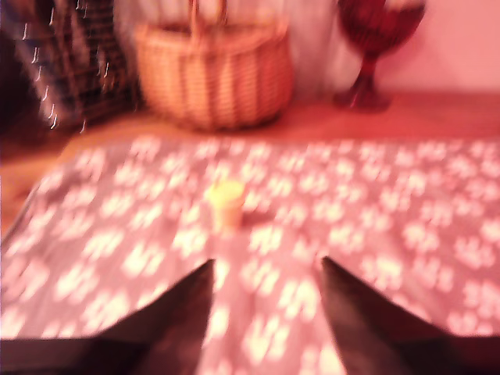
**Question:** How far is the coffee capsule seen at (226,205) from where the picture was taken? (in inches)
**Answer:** 12.1

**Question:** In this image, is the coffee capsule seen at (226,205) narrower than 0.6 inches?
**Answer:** no

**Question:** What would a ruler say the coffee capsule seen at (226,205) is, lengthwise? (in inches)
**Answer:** 2.0

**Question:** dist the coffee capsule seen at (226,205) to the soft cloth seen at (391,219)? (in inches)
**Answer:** 6.5

